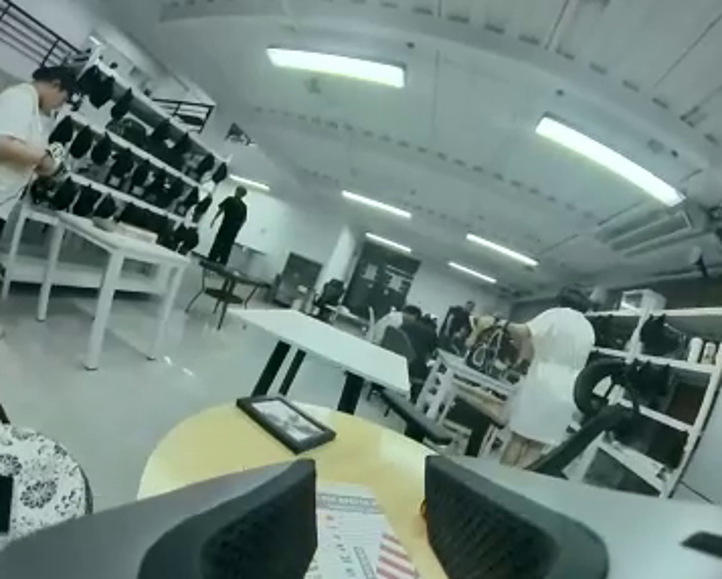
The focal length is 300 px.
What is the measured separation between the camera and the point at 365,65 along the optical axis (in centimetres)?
201.0

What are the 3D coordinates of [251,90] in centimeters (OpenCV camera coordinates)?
(-142.9, -264.7, 358.4)

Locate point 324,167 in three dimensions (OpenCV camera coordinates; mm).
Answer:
(-618, -2091, 5056)

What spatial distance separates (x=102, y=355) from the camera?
63.80 inches

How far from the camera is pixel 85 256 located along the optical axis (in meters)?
2.516

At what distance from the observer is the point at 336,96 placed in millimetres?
3189

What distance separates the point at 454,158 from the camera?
11.562 ft

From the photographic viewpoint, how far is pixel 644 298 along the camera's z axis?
244.2 cm

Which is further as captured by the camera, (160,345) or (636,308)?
(636,308)

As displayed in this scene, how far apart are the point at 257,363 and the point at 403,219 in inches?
134.12

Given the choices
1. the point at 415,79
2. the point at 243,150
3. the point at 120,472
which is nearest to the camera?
the point at 120,472

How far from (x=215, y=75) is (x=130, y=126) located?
1.618 meters

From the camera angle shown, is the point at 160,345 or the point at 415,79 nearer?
the point at 160,345

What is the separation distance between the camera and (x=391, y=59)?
2304mm

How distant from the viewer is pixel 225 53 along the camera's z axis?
2871 millimetres

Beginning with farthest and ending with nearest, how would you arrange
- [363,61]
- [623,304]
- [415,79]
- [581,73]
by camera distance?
[623,304], [415,79], [363,61], [581,73]

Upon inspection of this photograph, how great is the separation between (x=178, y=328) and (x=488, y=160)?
3773mm

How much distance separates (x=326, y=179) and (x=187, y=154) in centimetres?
254.2

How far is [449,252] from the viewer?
5.000m

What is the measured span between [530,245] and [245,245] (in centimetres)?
492.7

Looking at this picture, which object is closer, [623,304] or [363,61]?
[363,61]

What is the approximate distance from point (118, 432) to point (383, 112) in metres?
3.607

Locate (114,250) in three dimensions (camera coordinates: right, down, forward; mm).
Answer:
(-1338, -237, 1411)
